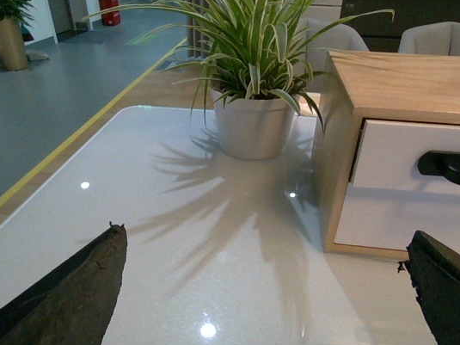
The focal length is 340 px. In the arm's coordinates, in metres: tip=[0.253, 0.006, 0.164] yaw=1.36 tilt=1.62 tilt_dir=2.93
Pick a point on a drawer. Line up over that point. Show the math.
Drawer: pixel (389, 159)
Going straight down, the gripper lands: below the picture
Error right in the picture ~ 0.159 m
Error up in the picture ~ 0.243 m
Picture right, in the arm's axes = (cos(yaw), sin(yaw)) = (cos(1.36), sin(1.36)) = (0.209, 0.978)
Picture up, in the arm's axes = (-sin(yaw), cos(yaw)) = (-0.978, 0.209)
Move = error right * picture right + error up * picture up = 0.159 * (0.209, 0.978) + 0.243 * (-0.978, 0.209) = (-0.204, 0.206) m
New position = tip + move = (0.253, 0.006) + (-0.204, 0.206) = (0.049, 0.212) m
Distance to move = sqrt((-0.204)**2 + 0.206**2) = 0.290 m
Lined up before the move (within 0.02 m)? 0.290 >= 0.02, so no
